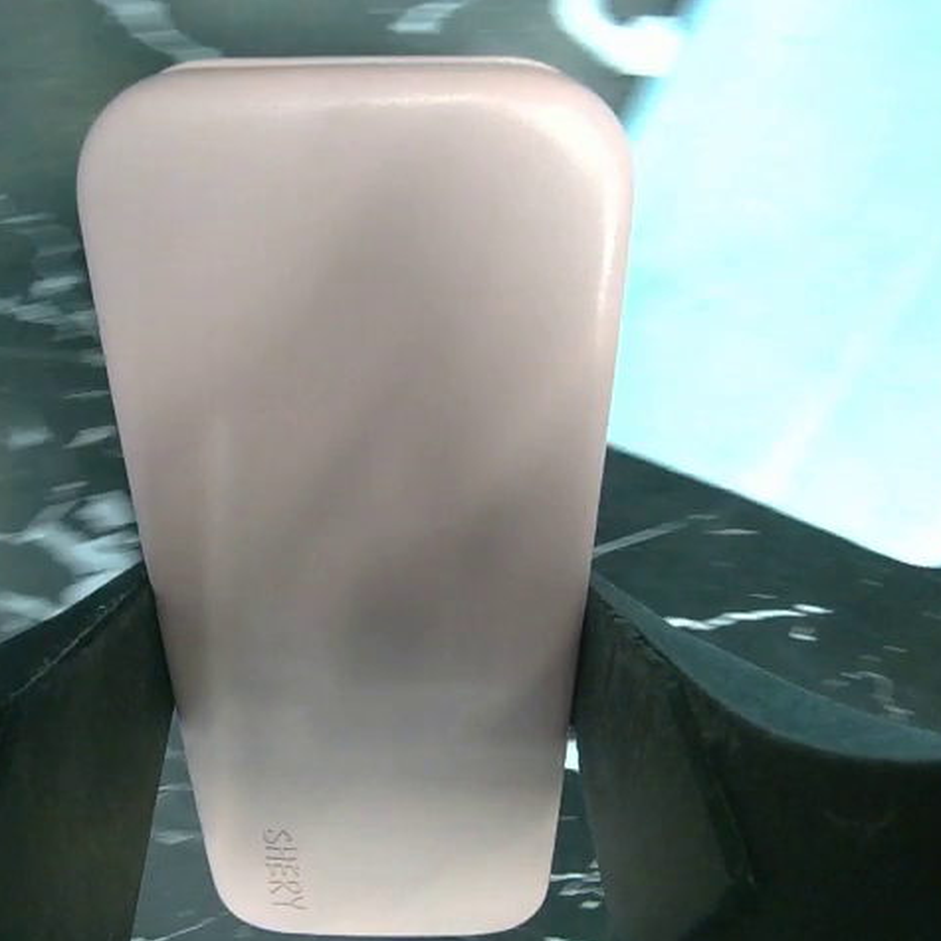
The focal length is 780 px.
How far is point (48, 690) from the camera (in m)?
0.086
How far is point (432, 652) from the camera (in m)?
0.122
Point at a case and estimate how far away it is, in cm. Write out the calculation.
Location: (353, 434)
Edges: (133, 497), (597, 497)
Size in pixels = 597 - 133 = 464 px
Real size ≈ 6.7 cm
Distance from the camera = focal length · real size / size in pixels = 780 · 6.7 / 464 = 11.3 cm
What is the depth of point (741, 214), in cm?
14.0
